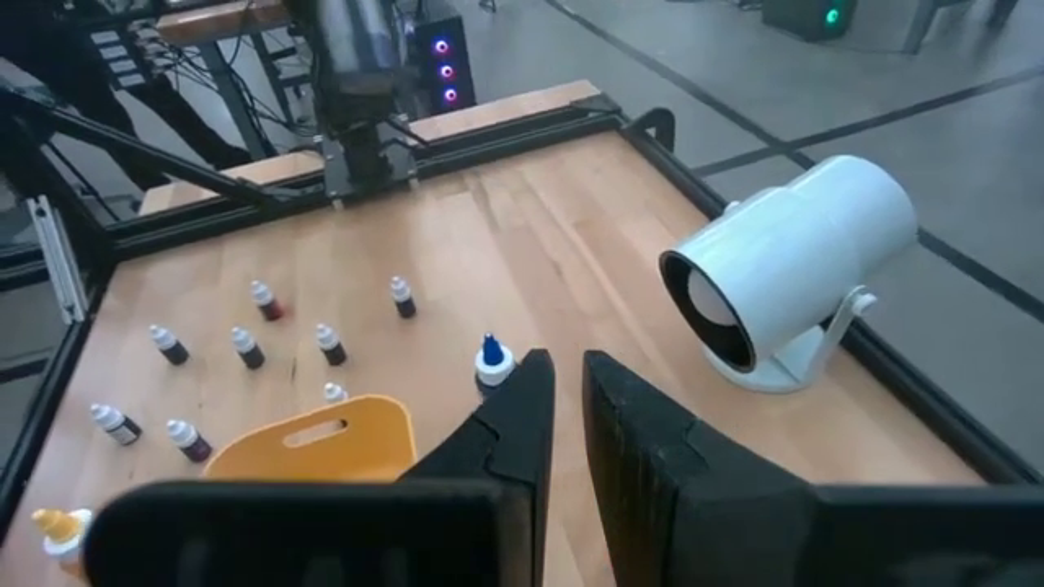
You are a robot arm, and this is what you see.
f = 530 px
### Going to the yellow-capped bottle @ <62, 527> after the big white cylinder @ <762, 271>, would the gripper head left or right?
left

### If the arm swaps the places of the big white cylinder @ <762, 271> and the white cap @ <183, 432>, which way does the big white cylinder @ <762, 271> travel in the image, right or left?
left

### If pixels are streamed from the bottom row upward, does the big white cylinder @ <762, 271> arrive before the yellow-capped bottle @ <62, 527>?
no

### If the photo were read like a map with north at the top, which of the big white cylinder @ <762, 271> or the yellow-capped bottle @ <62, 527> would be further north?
the big white cylinder

